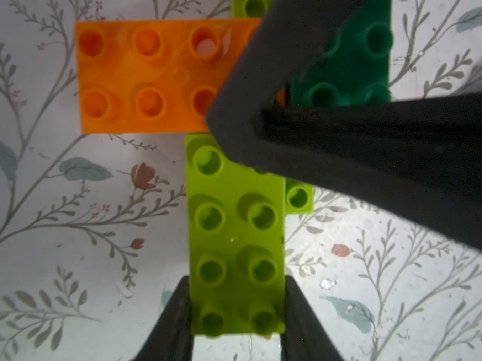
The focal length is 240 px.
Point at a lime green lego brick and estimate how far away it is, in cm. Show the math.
Pixel: (237, 198)
Endpoints: (189, 235), (283, 232)
Size in the image = sqrt((283 - 189)**2 + (235 - 232)**2) = 94 px
True size ~ 2.9 cm
Distance = focal length * true size / size in the image = 240 * 2.9 / 94 = 7.4 cm
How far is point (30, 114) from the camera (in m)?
0.10
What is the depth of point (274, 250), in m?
0.07
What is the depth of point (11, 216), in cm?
10.8
